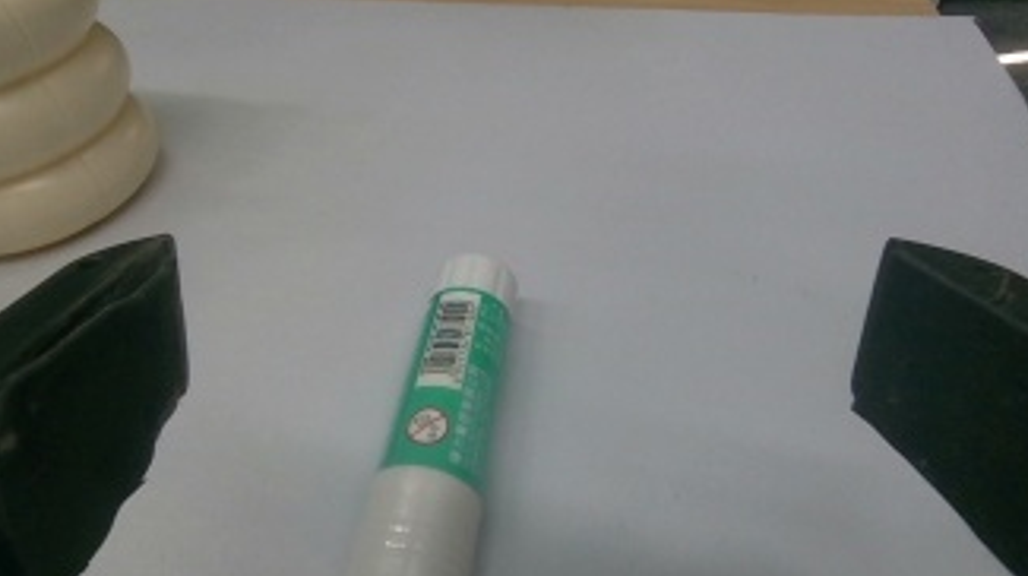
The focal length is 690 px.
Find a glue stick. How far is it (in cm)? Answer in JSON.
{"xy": [412, 549], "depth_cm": 13.7}
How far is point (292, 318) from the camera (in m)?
0.225
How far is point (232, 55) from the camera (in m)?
0.392
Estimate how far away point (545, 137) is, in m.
0.292
